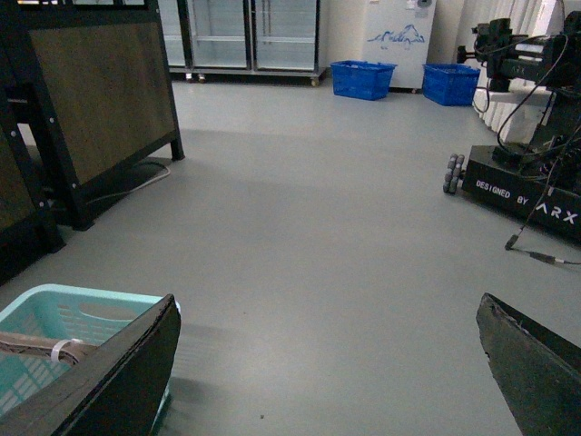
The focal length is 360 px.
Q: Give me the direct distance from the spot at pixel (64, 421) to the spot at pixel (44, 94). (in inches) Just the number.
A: 45.2
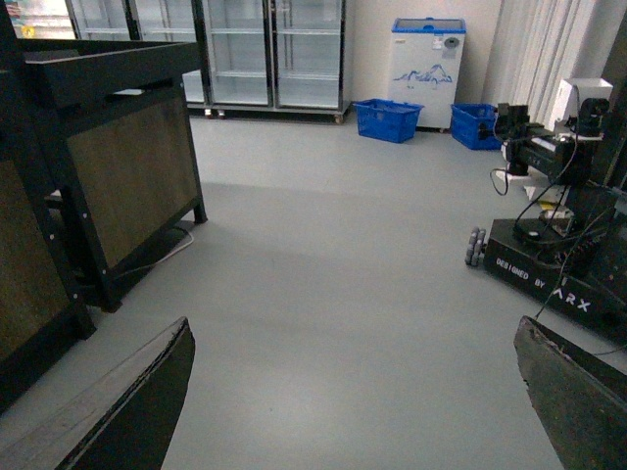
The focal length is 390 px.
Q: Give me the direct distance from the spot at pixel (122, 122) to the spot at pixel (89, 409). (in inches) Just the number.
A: 50.9
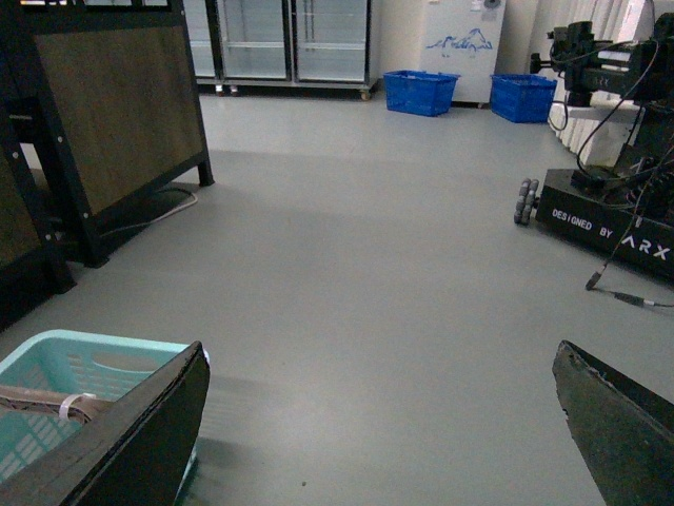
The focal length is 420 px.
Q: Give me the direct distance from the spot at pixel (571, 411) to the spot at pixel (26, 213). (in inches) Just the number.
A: 45.4
